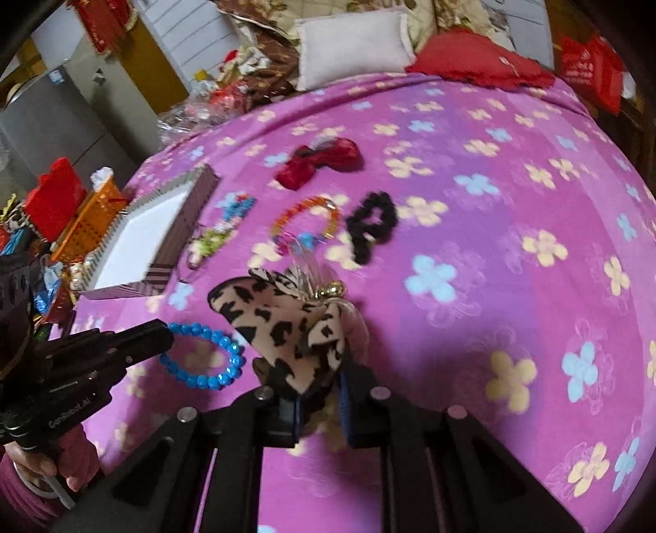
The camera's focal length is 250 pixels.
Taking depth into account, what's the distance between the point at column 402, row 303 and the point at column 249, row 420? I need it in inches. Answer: 5.0 inches
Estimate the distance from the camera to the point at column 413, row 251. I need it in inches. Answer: 7.1 inches
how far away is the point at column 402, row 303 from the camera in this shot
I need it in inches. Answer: 6.4 inches
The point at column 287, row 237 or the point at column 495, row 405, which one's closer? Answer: The point at column 495, row 405
